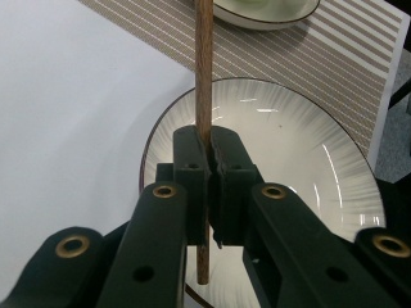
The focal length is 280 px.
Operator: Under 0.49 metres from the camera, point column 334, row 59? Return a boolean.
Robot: True
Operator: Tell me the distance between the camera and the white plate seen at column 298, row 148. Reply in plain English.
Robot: In camera coordinates, the white plate seen at column 298, row 148 has a depth of 0.249 metres.
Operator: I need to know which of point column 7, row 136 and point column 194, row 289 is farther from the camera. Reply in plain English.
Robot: Between point column 194, row 289 and point column 7, row 136, the one that lies farther from the camera is point column 7, row 136.
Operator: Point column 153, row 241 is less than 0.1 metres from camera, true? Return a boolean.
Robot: True
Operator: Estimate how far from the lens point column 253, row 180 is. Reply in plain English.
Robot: The estimated depth of point column 253, row 180 from the camera is 0.085 metres.
